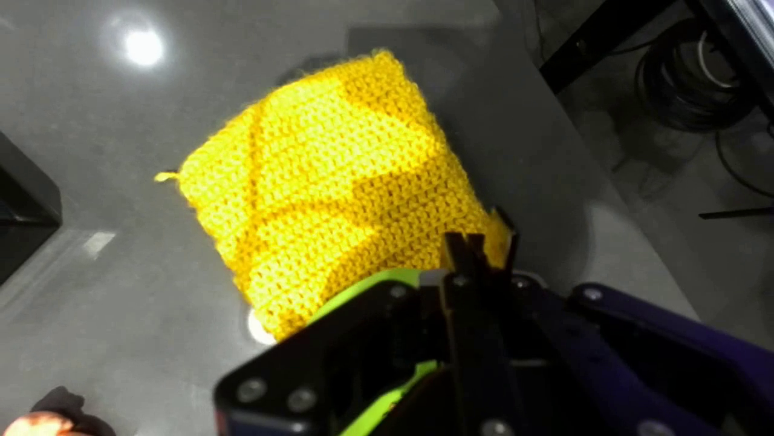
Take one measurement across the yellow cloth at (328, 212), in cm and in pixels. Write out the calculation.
Actual size: about 16.5 cm
Endpoints: (232, 271), (447, 142)
Apparent size = sqrt((447 - 232)^2 + (271 - 142)^2) = 251 px
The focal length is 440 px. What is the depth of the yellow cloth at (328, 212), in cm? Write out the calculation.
Depth = focal length * actual size / apparent size = 440 * 16.5 / 251 = 28.9 cm
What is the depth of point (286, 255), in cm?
28.2
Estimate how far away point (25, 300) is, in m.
0.306
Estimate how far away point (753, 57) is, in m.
0.405
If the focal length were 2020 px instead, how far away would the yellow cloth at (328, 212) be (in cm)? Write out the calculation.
Depth = focal length * actual size / apparent size = 2020 * 16.5 / 251 = 132.8 cm
